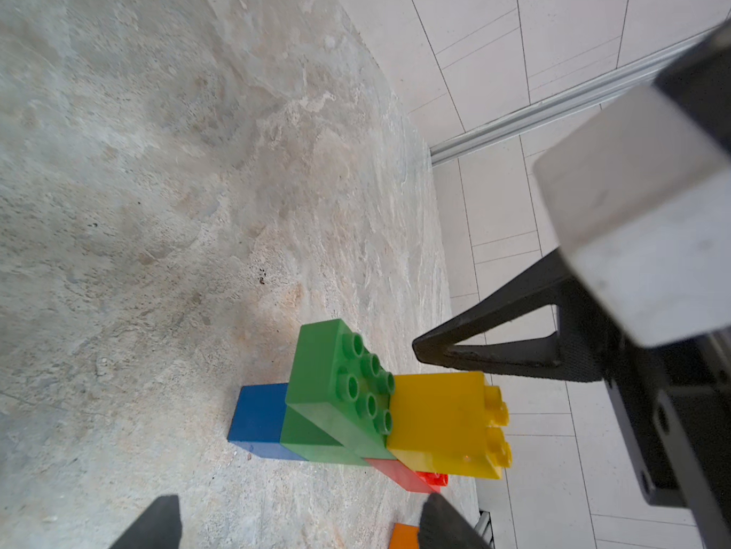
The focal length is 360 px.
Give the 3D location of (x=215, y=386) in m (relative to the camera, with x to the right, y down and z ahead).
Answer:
(-0.081, 0.057, 0.179)

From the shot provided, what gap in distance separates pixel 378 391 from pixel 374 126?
1.400 feet

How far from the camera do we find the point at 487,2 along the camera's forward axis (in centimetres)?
58.6

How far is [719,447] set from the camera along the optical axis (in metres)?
0.10

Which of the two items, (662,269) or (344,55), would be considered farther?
(344,55)

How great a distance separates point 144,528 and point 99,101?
170 millimetres

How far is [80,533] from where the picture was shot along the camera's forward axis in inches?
4.27

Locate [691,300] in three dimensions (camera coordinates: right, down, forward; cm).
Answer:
(5.6, 0.5, 7.5)

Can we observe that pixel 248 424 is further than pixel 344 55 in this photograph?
No

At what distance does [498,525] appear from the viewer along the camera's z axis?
2.330ft

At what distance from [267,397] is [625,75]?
0.86 meters

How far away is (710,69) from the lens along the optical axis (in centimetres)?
7.5

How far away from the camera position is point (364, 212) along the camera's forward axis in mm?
416

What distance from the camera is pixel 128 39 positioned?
0.566ft

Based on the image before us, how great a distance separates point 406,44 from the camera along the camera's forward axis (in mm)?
612

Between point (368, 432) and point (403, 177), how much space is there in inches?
19.91

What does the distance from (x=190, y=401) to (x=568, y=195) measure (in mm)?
167

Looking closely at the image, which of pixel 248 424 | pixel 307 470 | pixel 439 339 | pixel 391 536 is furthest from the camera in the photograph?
pixel 391 536

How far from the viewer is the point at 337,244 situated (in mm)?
342

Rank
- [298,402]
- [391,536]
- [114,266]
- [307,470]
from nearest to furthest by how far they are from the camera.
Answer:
[298,402]
[114,266]
[307,470]
[391,536]

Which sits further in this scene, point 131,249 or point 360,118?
point 360,118

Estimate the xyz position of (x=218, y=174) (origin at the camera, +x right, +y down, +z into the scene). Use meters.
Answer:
(-0.092, -0.057, 0.213)

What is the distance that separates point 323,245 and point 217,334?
147 mm
